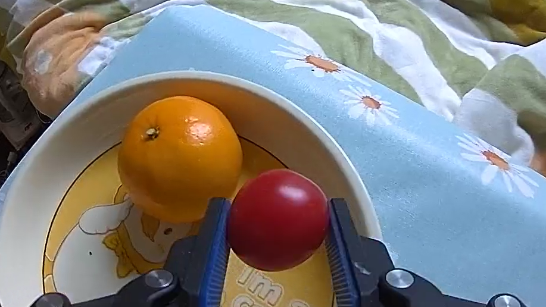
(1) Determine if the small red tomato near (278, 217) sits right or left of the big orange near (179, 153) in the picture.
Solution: right
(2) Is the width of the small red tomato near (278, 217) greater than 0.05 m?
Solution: No.
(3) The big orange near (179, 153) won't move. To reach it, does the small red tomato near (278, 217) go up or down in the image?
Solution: up
